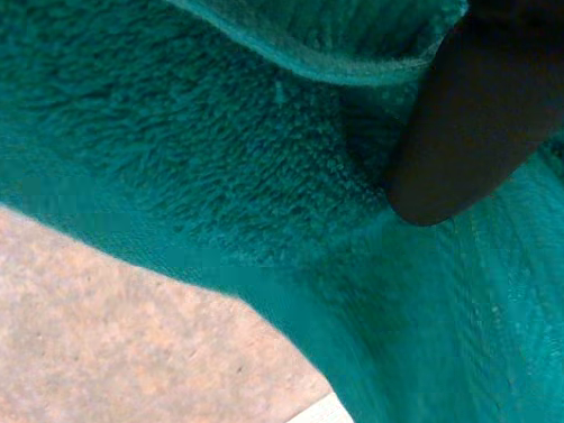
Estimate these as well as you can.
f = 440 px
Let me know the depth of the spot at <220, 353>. The spot at <220, 353> lies at roughly 57.9 centimetres from the camera.
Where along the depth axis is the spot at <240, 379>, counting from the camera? The camera depth at the spot at <240, 379> is 58.3 centimetres.
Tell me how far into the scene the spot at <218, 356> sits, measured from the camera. The photo places the spot at <218, 356> at a depth of 57.8 centimetres.
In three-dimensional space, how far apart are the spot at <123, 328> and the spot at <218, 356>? The direct distance between the spot at <123, 328> and the spot at <218, 356> works out to 12.5 centimetres.
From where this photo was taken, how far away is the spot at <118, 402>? Measured from the camera, the spot at <118, 402> is 54.4 centimetres away.
